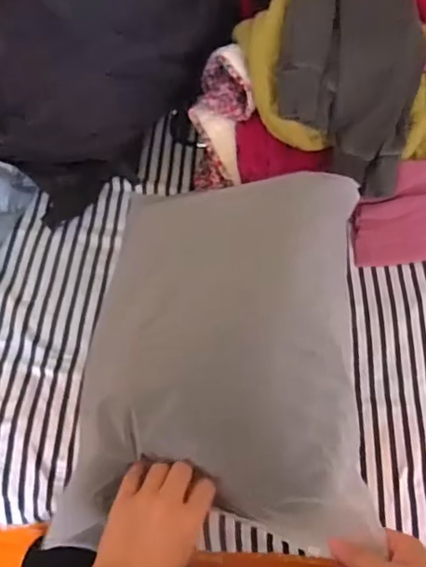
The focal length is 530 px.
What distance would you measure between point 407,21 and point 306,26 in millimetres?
133

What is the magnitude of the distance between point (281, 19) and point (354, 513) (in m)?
0.692

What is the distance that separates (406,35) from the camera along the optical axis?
2.546ft

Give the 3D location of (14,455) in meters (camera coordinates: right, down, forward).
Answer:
(-0.246, 0.217, 0.629)

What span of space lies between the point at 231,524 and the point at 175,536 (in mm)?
174

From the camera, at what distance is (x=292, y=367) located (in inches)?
20.84

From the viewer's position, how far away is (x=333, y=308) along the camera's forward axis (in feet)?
1.989

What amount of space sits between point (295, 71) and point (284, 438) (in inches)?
20.50

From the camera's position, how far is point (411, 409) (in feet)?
2.233

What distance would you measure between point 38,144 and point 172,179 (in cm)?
21.7

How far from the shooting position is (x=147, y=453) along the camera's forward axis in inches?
20.32

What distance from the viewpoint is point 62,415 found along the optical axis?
0.666 m

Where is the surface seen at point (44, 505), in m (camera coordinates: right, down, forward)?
(-0.203, 0.269, 0.599)

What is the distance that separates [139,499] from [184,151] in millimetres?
670

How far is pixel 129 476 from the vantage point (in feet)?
1.658

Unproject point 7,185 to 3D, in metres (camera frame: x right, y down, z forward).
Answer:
(-0.320, -0.139, 0.878)

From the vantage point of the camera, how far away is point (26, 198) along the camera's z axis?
0.908 metres

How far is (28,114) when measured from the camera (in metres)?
0.875
